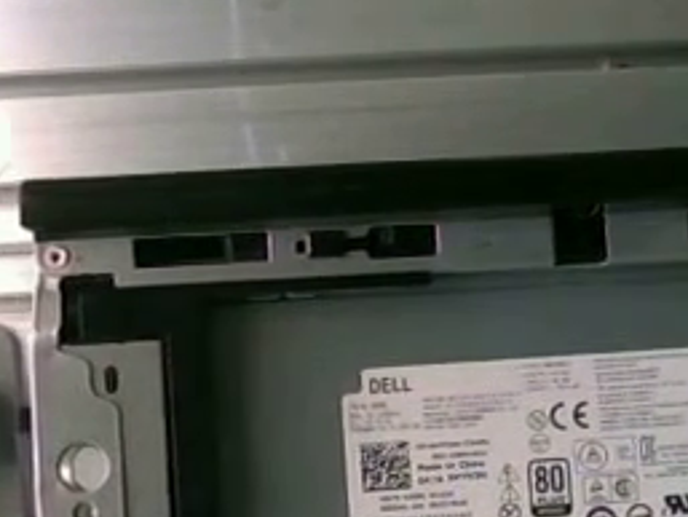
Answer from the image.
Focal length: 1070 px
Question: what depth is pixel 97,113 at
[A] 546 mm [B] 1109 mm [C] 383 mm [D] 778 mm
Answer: [C] 383 mm

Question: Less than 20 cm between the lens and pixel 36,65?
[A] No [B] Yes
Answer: [A] No

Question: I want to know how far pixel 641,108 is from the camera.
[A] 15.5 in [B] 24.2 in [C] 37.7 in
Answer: [A] 15.5 in

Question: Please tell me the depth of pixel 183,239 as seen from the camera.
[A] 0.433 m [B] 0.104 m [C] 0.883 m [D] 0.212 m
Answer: [D] 0.212 m

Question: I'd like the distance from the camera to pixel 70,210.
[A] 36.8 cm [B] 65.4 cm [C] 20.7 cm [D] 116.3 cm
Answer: [C] 20.7 cm

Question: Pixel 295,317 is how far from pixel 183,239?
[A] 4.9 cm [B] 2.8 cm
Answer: [B] 2.8 cm

